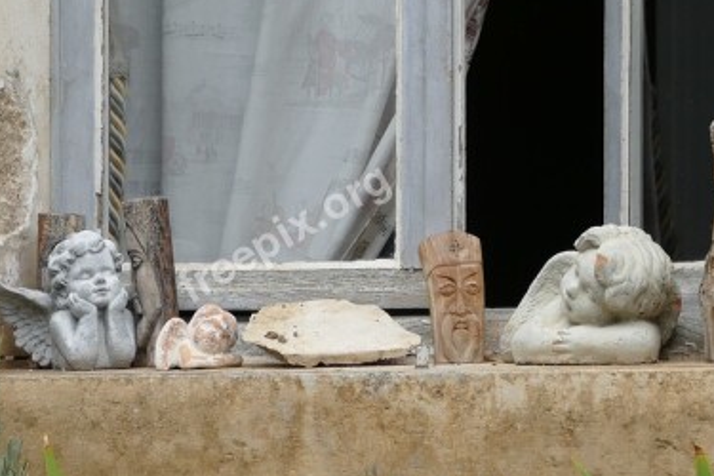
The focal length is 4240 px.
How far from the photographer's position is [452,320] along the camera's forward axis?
8438mm

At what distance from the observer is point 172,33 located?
9.36 metres

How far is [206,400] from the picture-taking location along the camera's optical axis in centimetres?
812

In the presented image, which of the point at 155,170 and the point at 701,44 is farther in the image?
the point at 701,44

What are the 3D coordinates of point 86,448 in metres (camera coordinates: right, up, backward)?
(-0.52, -0.41, -8.21)

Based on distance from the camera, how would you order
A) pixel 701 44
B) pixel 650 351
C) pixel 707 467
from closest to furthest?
pixel 707 467 < pixel 650 351 < pixel 701 44

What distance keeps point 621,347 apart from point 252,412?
724mm

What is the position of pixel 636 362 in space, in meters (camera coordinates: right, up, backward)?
(0.54, -0.24, -8.20)

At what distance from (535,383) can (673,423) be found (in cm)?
28

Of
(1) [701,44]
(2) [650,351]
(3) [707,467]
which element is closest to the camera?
(3) [707,467]

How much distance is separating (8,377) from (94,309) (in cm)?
27

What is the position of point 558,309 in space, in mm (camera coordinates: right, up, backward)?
(395, -140, -8314)

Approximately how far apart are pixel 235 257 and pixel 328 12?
0.57 meters

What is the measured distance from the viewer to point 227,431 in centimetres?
810

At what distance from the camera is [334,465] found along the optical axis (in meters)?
8.01

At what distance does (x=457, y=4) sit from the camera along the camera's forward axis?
8.96 metres

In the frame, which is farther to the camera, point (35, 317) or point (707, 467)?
point (35, 317)

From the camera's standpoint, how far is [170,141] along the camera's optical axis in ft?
30.7

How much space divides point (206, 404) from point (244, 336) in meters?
0.41

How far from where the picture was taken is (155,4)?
938 cm

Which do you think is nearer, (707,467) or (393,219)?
(707,467)

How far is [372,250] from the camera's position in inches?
360

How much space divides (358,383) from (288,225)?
49.0 inches
